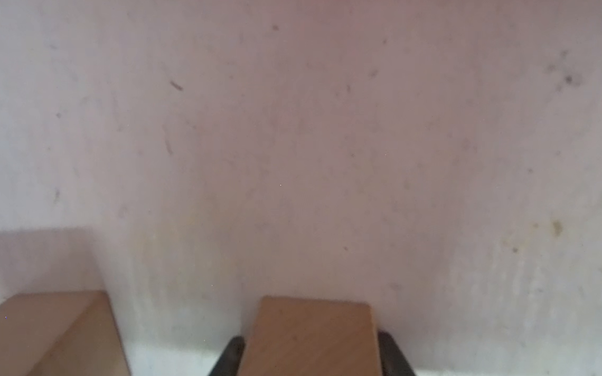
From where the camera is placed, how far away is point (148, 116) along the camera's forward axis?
0.085 meters

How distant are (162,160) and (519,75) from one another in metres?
0.084

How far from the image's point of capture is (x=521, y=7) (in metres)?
0.068

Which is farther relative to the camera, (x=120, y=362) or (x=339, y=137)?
(x=120, y=362)

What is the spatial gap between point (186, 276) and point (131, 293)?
18mm

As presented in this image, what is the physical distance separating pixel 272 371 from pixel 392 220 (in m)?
0.041

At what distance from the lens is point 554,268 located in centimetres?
8.7

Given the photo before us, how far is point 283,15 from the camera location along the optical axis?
0.074m

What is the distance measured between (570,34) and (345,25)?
0.153ft

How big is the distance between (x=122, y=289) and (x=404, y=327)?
7.8 centimetres

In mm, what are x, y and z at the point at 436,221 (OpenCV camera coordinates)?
(33, 7, 87)

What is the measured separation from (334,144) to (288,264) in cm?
3.3

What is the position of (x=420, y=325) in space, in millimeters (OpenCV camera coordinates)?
(32, 34, 97)

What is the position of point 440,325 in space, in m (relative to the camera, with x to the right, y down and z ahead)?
(0.037, 0.034, 0.097)

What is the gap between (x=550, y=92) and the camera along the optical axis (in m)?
0.073

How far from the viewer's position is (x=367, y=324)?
91 millimetres

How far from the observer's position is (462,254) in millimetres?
89

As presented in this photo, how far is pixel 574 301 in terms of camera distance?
9.0 cm

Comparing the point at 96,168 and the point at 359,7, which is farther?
the point at 96,168

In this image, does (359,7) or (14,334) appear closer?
(359,7)

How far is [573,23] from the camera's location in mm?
68
